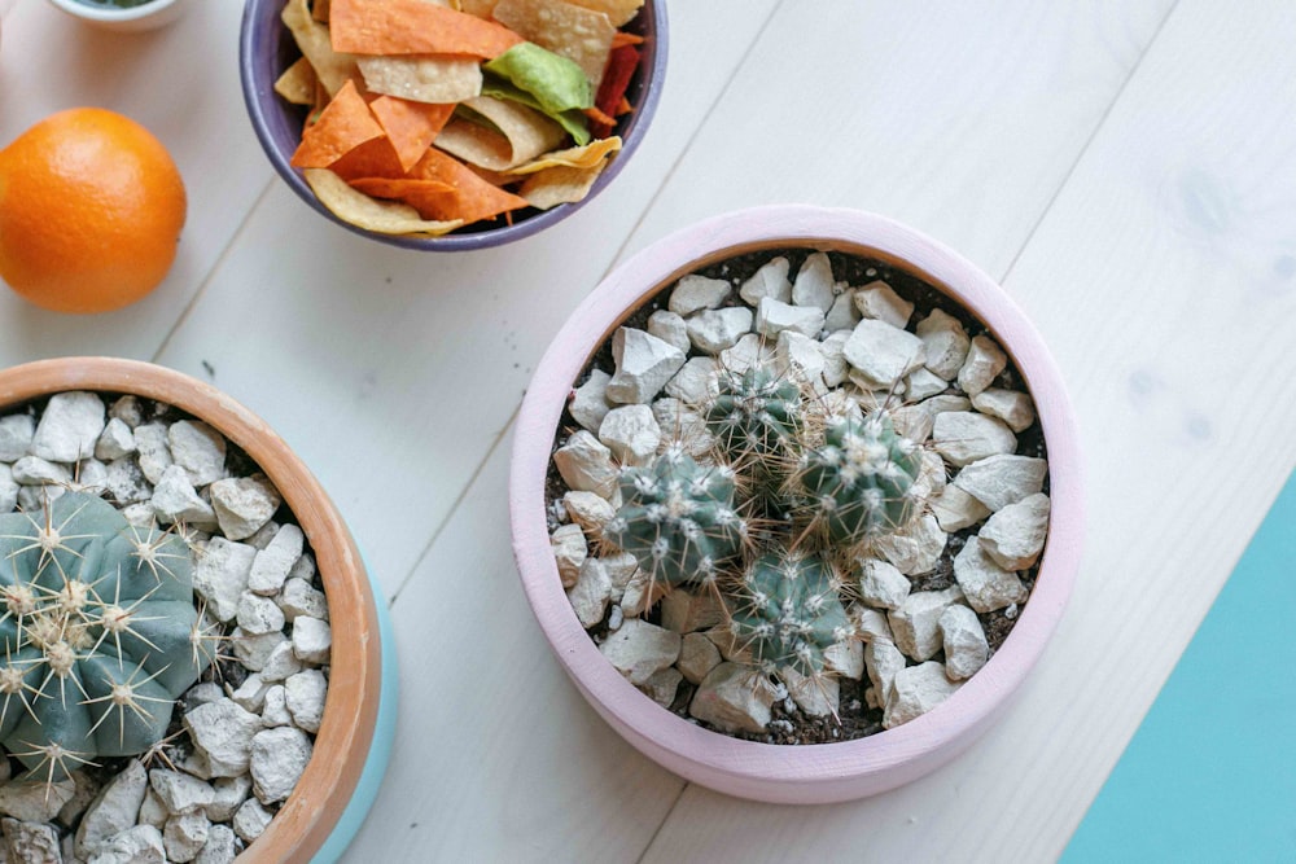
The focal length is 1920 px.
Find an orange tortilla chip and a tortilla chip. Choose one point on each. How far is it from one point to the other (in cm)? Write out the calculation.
Orange tortilla chip: pixel (465, 189), depth ≈ 69.3 cm
Tortilla chip: pixel (371, 209), depth ≈ 69.4 cm
Gap in the image plane ≈ 3.5 cm
Depth gap = 69.4 − 69.3 = 0.1 cm
Straight-line distance = √(gap in the image plane² + depth gap²) = √(3.5² + 0.1²) = 3.5 cm
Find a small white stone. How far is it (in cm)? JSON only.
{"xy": [1002, 479], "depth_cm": 65.4}
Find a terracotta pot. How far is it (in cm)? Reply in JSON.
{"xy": [727, 750], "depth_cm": 62.8}
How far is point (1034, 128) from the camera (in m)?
0.746
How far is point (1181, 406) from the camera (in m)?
0.734
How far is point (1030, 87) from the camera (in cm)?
74.8
